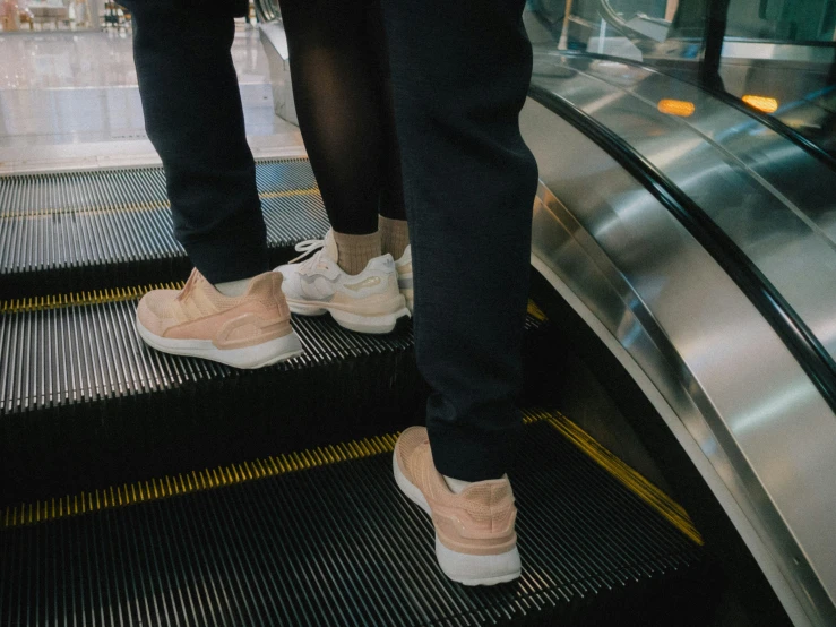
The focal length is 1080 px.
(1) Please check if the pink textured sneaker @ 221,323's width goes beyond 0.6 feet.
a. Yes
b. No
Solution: b
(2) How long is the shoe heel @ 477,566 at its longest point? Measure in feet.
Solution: 0.4 feet.
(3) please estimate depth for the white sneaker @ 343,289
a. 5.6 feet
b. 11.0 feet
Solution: a
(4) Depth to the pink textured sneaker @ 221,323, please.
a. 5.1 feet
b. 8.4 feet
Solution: a
